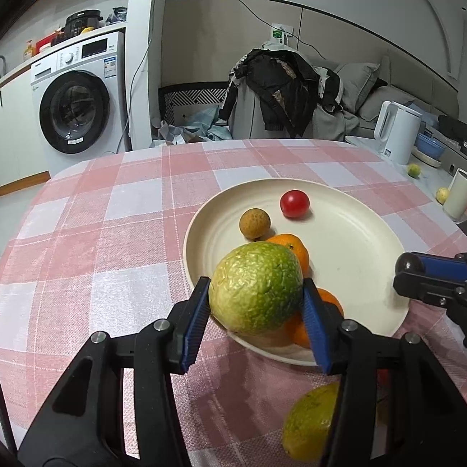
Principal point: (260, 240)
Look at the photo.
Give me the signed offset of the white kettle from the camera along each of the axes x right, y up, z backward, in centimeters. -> (51.3, 36.8, -60.9)
